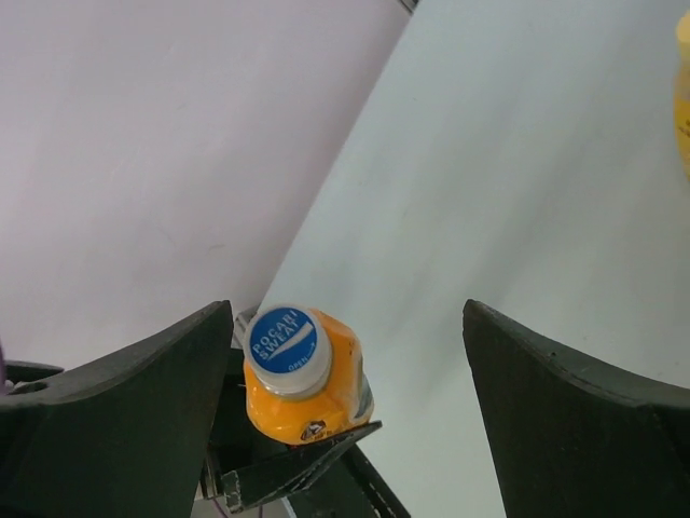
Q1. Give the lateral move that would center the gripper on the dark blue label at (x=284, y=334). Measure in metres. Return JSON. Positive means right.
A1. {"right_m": -0.024}

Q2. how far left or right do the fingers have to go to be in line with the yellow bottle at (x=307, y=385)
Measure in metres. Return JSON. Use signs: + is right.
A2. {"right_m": -0.015}

